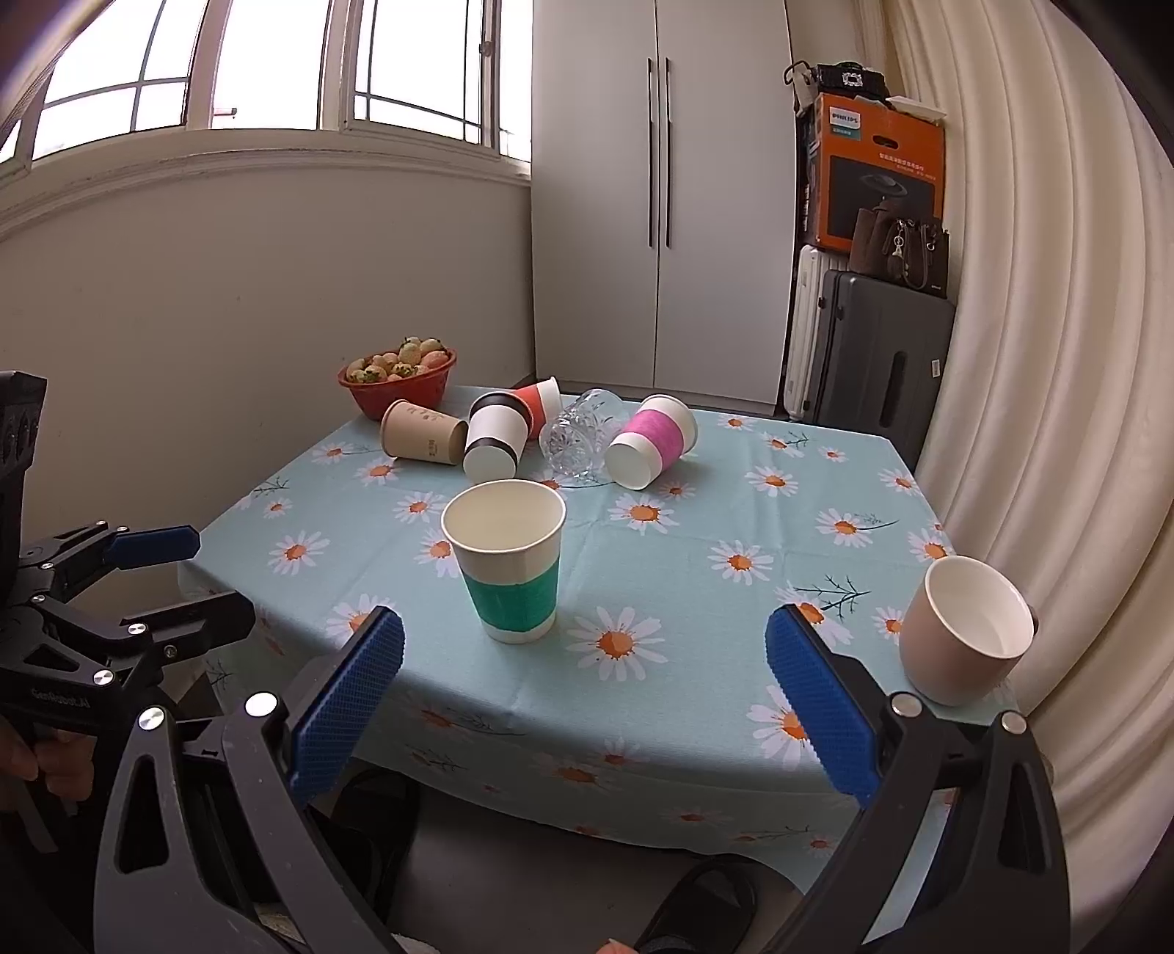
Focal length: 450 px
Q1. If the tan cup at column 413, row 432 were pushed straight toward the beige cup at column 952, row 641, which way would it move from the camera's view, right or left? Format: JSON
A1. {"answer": "right"}

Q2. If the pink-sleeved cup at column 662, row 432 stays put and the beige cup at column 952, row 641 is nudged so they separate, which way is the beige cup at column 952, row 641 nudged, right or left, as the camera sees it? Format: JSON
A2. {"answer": "right"}

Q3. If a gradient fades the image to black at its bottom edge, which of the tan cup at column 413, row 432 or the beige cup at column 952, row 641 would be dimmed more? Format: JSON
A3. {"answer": "the beige cup"}

